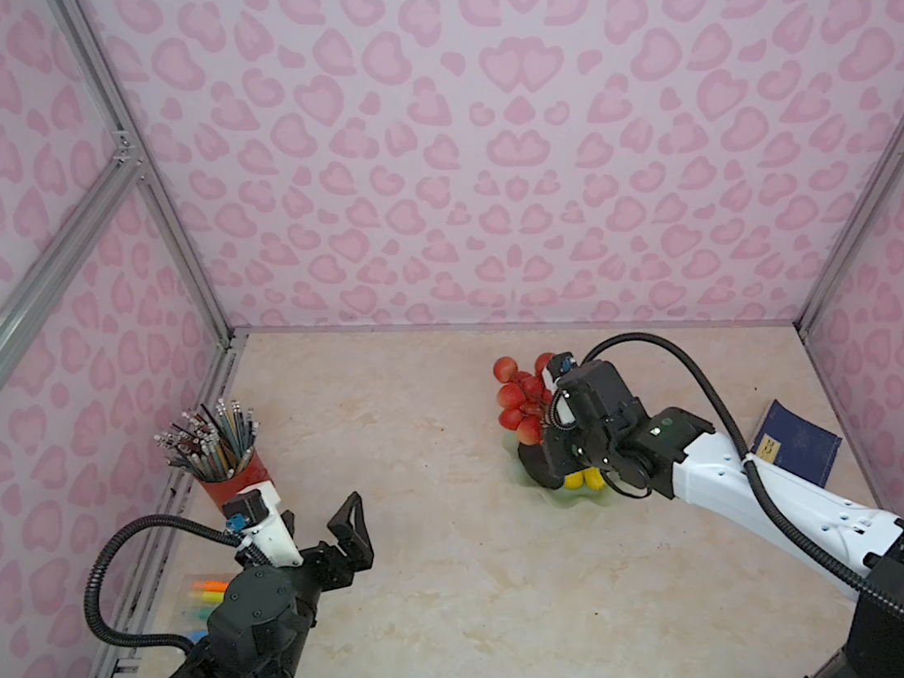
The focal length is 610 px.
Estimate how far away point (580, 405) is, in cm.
66.3
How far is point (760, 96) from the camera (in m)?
0.926
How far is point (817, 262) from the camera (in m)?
1.158
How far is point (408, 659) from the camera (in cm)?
83.5
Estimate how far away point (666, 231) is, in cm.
110.4
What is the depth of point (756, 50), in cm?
87.5
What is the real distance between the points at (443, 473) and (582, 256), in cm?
48.0
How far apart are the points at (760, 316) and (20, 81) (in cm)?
127.5
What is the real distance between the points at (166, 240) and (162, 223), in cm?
3.3
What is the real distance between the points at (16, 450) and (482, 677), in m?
0.653
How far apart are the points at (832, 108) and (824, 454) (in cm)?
55.1
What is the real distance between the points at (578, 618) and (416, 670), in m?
0.237
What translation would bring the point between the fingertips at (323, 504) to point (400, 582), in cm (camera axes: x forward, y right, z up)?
17.6, 6.7, -15.1
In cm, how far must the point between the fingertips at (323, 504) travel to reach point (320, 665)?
26.9
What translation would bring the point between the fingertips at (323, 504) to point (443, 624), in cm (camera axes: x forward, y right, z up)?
13.6, 13.3, -19.7
